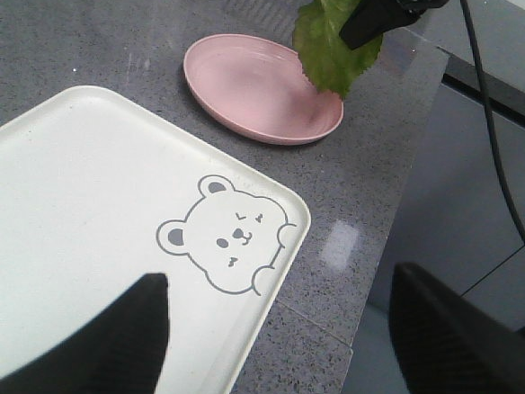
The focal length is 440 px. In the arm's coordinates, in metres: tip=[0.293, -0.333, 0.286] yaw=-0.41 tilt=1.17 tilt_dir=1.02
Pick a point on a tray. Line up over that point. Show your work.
Tray: at (114, 197)
Spot straight below the gripper: below the picture
Gap right in the picture ~ -0.069 m
Gap up in the picture ~ 0.191 m
Picture right, in the arm's axes = (cos(yaw), sin(yaw)) = (cos(-0.41), sin(-0.41)) = (0.917, -0.399)
Picture up, in the arm's axes = (-sin(yaw), cos(yaw)) = (0.399, 0.917)
Move = gap right * picture right + gap up * picture up = -0.069 * (0.917, -0.399) + 0.191 * (0.399, 0.917) = (0.013, 0.203) m
Goal = tip + move = (0.293, -0.333) + (0.013, 0.203) = (0.306, -0.130) m
Length of the move = sqrt(0.013**2 + 0.203**2) = 0.203 m
Already lined up (within 0.02 m)? 0.203 >= 0.02, so no
